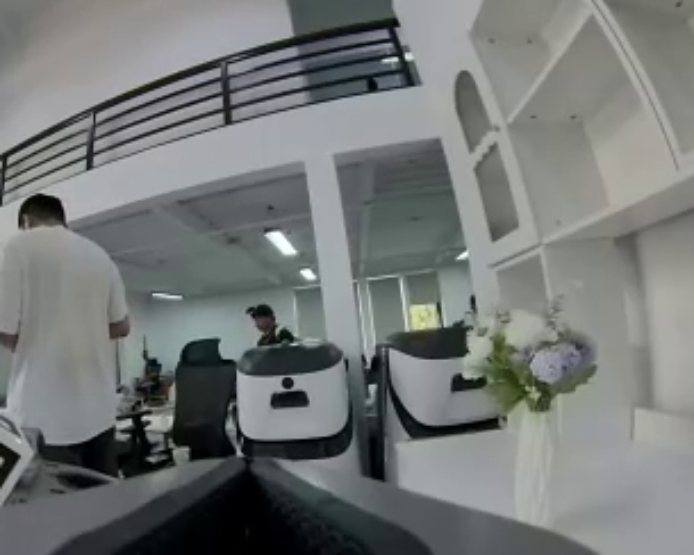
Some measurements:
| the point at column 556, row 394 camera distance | 0.47 m |
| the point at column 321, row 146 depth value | 2.37 m |
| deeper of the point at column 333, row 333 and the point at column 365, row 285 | the point at column 365, row 285 |
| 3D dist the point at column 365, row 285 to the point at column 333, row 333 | 3.56 m |
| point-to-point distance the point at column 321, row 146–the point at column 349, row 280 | 0.97 m |
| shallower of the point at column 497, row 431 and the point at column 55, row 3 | the point at column 497, row 431 |
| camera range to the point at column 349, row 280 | 2.25 m |
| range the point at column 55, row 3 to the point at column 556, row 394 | 6.40 m |
